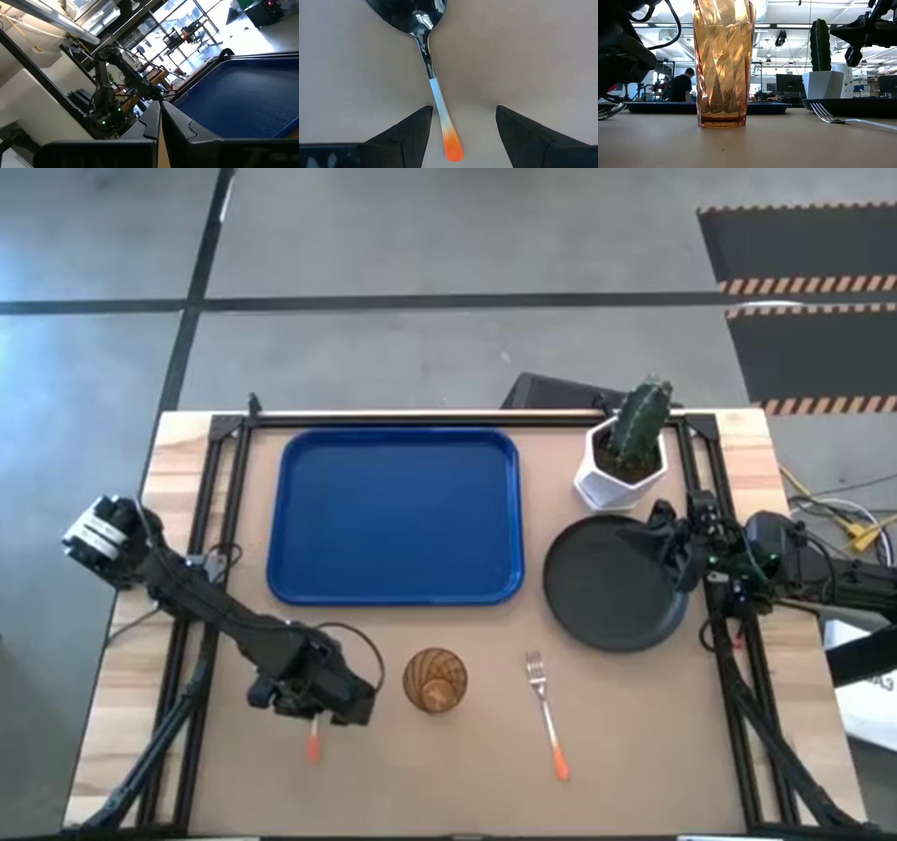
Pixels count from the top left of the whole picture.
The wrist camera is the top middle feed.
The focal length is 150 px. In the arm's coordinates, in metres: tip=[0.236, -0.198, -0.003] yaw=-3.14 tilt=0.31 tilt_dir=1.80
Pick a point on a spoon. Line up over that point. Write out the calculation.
Spoon: at (434, 89)
Going straight down, the gripper lands at: (460, 95)
Gap right in the picture ≈ -0.020 m
Gap up in the picture ≈ 0.012 m
Picture right, in the arm's axes = (cos(yaw), sin(yaw)) = (cos(-3.14), sin(-3.14)) = (-1.000, -0.002)
Picture up, in the arm's axes = (-sin(yaw), cos(yaw)) = (0.002, -1.000)
Move = gap right × picture right + gap up × picture up = -0.020 × (-1.000, -0.002) + 0.012 × (0.002, -1.000) = (0.020, -0.012) m
Goal = tip + move = (0.236, -0.198) + (0.020, -0.012) = (0.256, -0.210) m
Length of the move = √(0.020² + (-0.012)²) = 0.023 m
Lined up already (within 0.02 m)? 0.023 ≥ 0.02, so no
